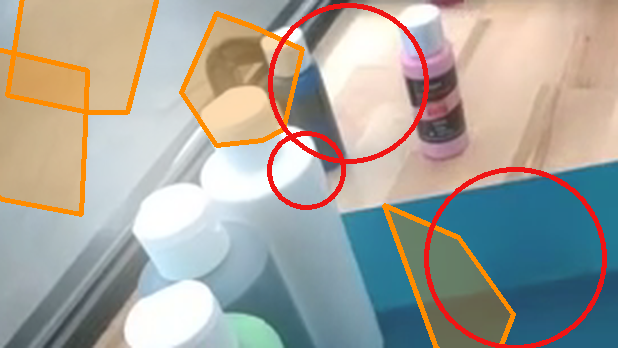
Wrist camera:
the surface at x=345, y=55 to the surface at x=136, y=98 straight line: 2.2 m
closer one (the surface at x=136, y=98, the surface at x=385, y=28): The surface at x=385, y=28
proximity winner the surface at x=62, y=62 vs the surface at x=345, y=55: The surface at x=345, y=55
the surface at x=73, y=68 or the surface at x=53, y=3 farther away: The surface at x=53, y=3
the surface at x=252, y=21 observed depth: 2.9 m
